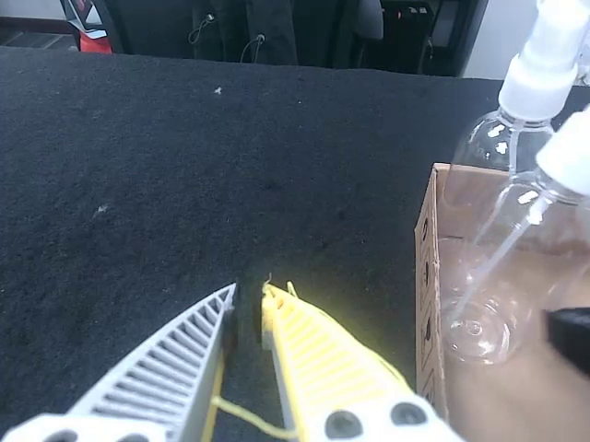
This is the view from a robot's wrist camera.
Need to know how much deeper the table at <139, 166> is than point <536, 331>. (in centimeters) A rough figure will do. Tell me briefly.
Around 11 centimeters deeper.
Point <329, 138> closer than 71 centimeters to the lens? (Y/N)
Y
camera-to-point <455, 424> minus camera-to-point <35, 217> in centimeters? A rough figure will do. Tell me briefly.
Approximately -11 centimeters.
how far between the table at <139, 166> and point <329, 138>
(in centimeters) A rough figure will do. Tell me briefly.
Roughly 17 centimeters.
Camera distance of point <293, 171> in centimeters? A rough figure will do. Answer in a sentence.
The camera is 35 centimeters from point <293, 171>.
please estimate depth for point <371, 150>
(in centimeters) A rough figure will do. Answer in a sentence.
That's 36 centimeters.
